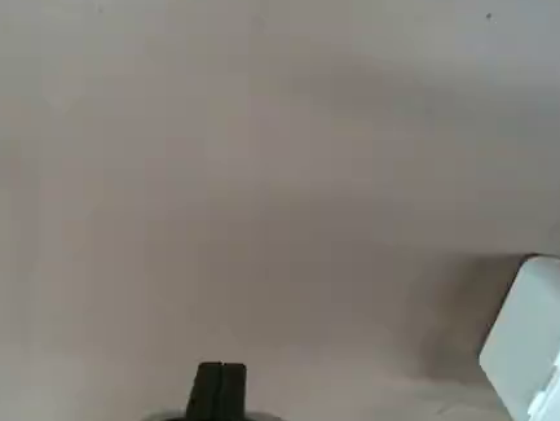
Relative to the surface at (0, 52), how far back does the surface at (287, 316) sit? about 11.0 cm
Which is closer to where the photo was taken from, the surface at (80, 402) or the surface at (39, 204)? the surface at (39, 204)
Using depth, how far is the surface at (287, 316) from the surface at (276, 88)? about 21.6 cm
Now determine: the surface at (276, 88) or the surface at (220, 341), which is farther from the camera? the surface at (220, 341)
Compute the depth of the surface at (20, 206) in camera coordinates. about 42.2 cm
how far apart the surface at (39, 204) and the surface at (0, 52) about 12.5 cm
